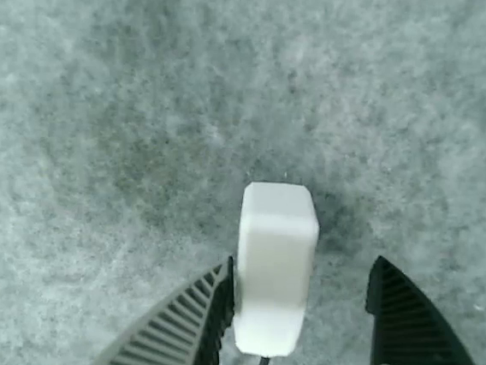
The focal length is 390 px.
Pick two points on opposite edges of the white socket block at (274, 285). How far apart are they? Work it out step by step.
True size ≈ 5.3 cm
Endpoints: (269, 358), (282, 183)
Size in pixels = sqrt((282 - 269)^2 + (358 - 183)^2) = 175 px
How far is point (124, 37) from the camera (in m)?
0.110
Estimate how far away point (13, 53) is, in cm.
11.4
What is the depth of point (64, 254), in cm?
13.9
